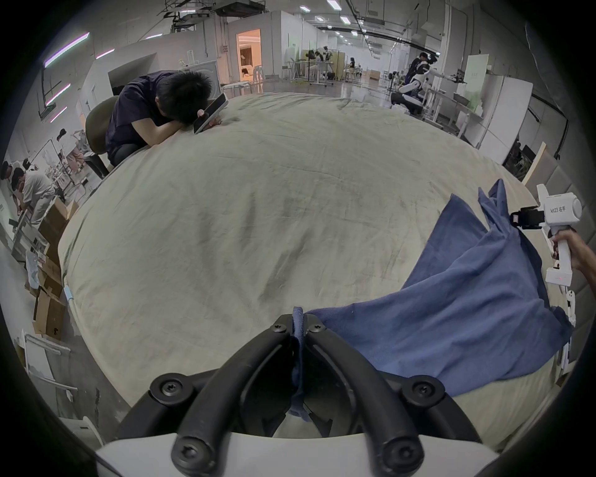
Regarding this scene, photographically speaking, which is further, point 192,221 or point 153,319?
point 192,221

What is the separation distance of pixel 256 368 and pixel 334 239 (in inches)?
6.06

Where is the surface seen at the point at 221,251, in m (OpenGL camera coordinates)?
(-0.084, -0.013, -0.181)

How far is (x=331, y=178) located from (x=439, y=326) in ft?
0.779

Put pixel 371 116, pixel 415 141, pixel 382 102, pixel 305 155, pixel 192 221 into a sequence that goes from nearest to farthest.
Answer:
pixel 192 221 → pixel 305 155 → pixel 415 141 → pixel 371 116 → pixel 382 102

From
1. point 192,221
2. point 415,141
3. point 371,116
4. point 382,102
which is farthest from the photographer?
point 382,102

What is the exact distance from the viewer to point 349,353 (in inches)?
2.56

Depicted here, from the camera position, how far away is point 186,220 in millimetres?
208

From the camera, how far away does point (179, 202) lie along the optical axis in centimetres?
22.8

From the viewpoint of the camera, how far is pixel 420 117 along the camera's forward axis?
241.1 centimetres

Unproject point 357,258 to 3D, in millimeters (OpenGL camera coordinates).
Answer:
(62, -20, -178)

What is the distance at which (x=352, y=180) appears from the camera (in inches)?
10.05

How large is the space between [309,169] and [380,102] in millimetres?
4212

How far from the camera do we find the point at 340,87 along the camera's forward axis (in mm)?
3565

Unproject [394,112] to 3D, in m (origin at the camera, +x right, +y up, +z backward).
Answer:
(0.450, 0.594, -0.606)

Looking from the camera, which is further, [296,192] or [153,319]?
[296,192]

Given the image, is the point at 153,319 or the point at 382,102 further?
the point at 382,102

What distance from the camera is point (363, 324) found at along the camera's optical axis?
132mm

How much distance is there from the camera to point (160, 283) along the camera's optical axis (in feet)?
0.510

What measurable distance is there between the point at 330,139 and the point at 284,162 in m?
0.144

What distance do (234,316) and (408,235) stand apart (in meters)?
0.218

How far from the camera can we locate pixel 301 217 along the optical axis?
0.209 metres

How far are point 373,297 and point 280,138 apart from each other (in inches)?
13.87
